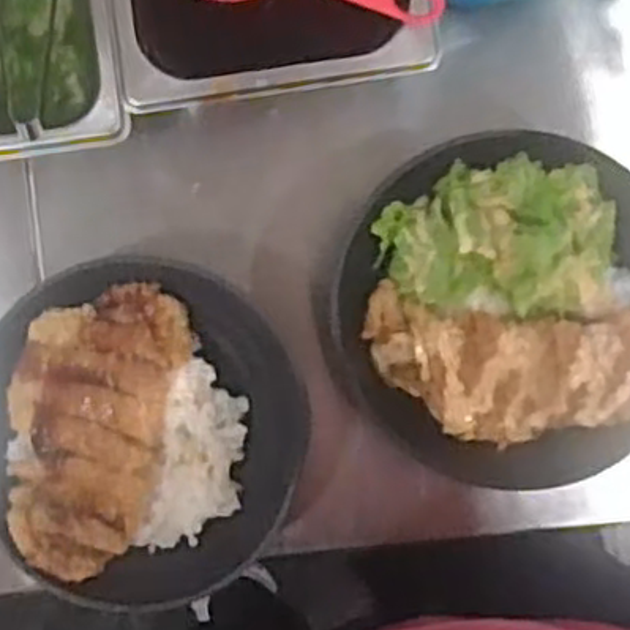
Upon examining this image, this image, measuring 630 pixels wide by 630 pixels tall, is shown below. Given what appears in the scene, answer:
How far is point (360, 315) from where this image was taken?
1.906ft

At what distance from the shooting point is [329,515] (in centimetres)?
63.0

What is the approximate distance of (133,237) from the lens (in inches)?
24.93

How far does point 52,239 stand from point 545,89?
320mm

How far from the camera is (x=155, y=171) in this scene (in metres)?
0.631

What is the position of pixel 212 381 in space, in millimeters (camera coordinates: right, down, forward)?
(-58, 37, 579)

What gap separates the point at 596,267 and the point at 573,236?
20 mm

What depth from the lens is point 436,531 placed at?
2.095 feet

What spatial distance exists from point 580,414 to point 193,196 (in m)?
0.252

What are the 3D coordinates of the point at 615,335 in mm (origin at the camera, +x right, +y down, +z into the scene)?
(150, 9, 565)

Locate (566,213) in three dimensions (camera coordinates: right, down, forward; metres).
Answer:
(0.129, -0.054, 0.569)

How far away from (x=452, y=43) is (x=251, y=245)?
0.169 m

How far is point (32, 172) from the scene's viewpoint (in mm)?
616

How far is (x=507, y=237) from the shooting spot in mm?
563

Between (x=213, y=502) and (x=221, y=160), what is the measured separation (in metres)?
0.208

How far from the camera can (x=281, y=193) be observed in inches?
25.08

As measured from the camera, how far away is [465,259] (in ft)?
1.853
